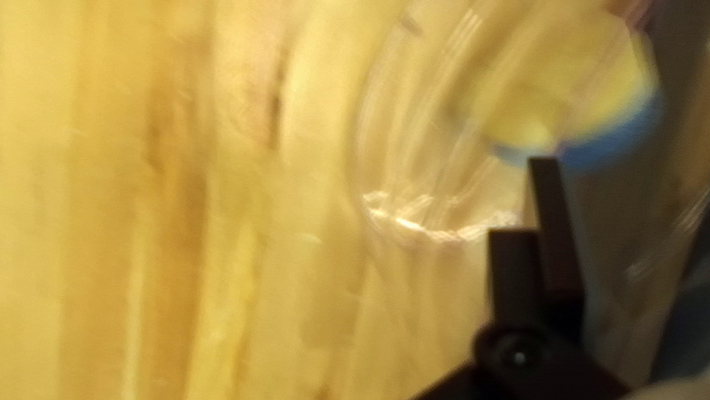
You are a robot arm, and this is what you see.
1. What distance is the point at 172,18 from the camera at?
16.4 inches.
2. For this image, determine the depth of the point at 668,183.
23.8 inches.
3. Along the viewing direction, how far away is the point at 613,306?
24.9 inches.
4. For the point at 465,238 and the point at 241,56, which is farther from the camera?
The point at 465,238.
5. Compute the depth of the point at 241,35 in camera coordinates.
17.0 inches.
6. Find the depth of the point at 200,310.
19.0 inches.
